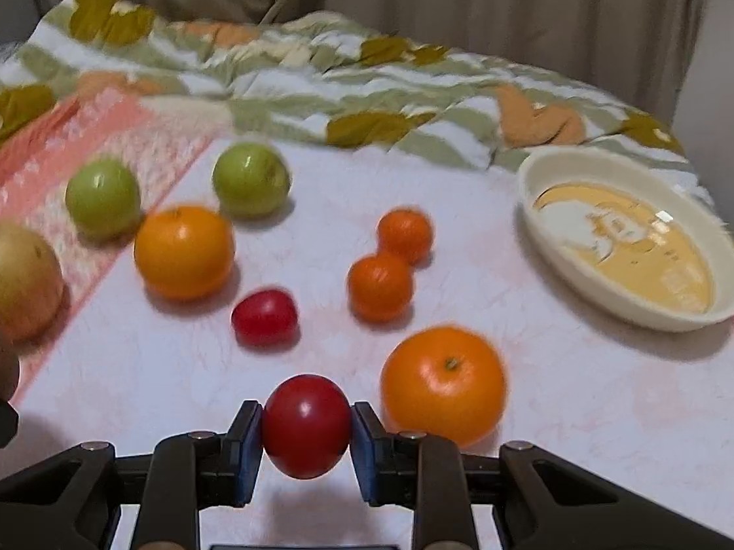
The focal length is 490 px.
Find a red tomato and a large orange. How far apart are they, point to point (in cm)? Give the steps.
Red tomato: at (306, 435), depth ≈ 12.8 cm
Large orange: at (444, 385), depth ≈ 19.2 cm
Offset in the image plane ≈ 5.7 cm
Depth offset = 19.2 − 12.8 = 6.4 cm
Straight-line distance = √(offset in the image plane² + depth offset²) = √(5.7² + 6.4²) = 8.6 cm
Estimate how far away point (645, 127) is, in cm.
88.4
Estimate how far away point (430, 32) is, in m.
1.290
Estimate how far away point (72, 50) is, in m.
0.975
